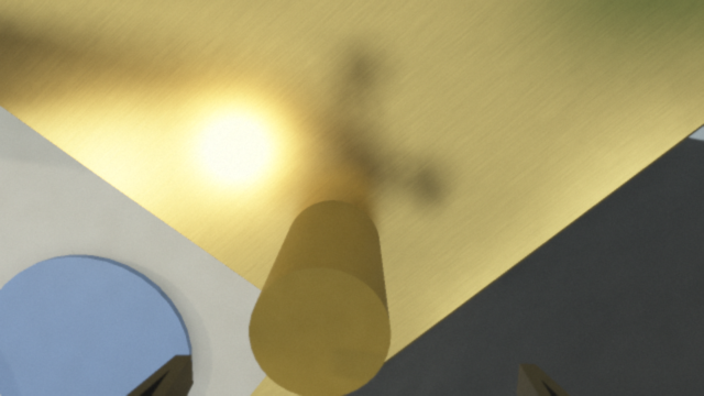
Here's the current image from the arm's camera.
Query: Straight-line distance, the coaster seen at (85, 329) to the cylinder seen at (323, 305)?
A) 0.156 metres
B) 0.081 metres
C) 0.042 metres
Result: A
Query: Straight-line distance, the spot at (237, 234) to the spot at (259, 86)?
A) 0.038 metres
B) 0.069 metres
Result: B
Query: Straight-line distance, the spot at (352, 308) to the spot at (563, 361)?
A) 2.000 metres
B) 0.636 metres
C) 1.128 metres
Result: B
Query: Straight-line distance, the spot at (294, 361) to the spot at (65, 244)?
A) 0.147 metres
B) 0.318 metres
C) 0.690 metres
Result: A
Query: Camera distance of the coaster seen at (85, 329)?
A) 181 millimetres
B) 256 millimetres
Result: B
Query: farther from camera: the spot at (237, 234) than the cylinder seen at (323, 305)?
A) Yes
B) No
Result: A
